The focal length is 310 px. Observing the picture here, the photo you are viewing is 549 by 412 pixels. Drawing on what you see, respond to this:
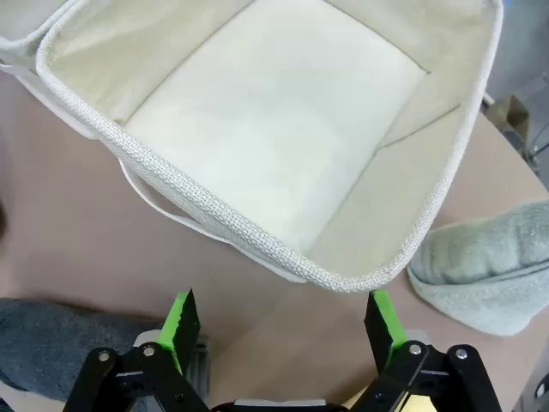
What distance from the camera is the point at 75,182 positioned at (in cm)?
24.0

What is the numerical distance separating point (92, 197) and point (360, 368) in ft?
0.926

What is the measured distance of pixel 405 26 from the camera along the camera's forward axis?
0.862 feet

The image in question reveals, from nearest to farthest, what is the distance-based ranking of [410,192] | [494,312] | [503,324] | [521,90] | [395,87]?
[410,192]
[494,312]
[503,324]
[395,87]
[521,90]

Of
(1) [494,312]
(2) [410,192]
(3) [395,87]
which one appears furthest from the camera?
(3) [395,87]

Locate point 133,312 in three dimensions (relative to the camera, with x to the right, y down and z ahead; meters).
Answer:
(-0.118, 0.082, 0.232)

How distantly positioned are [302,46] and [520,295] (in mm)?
289

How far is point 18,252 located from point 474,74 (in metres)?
0.393

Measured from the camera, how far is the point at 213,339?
0.238 m

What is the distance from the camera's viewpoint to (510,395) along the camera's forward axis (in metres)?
0.266

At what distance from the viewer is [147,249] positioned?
0.242m

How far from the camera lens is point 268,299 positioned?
0.816 feet

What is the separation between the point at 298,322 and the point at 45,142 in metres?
0.291

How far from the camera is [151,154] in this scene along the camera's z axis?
114mm

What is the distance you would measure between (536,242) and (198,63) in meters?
0.302

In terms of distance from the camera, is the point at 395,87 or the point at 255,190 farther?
the point at 395,87

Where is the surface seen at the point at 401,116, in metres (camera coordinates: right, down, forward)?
(0.124, -0.095, 0.279)

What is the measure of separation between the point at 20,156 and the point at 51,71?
18.0 centimetres

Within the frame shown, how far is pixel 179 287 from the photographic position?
24.1 centimetres

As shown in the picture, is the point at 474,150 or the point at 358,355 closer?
the point at 358,355

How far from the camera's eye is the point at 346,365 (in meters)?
0.249

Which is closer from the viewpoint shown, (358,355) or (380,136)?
(358,355)

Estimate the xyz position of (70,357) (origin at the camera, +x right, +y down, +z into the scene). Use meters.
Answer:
(-0.131, 0.092, 0.154)
